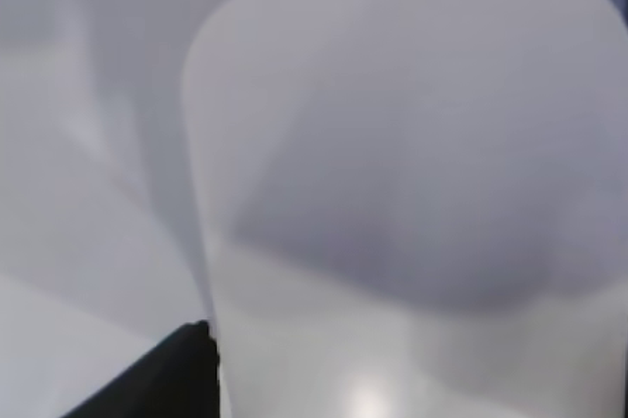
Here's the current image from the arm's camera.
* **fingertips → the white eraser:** 30 millimeters
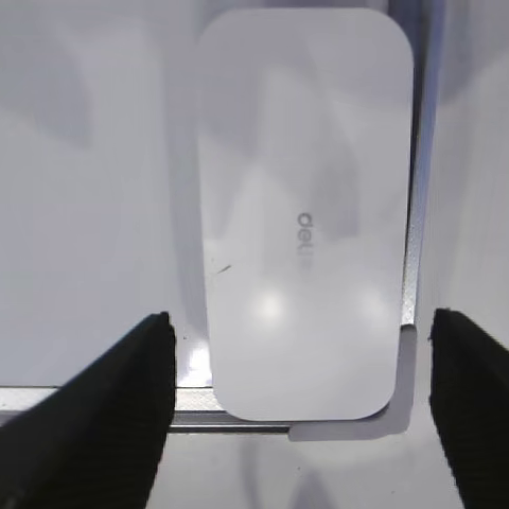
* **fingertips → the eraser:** 45 millimeters
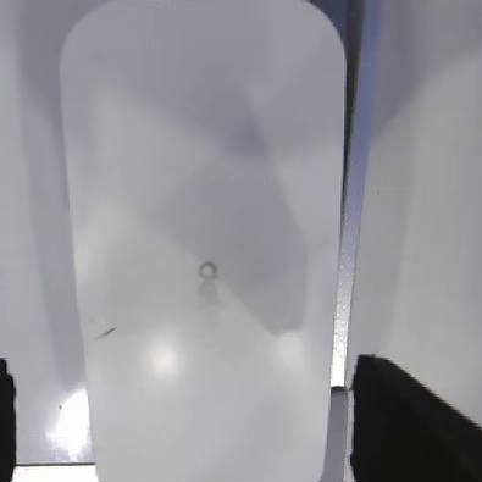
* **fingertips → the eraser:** 34 millimeters
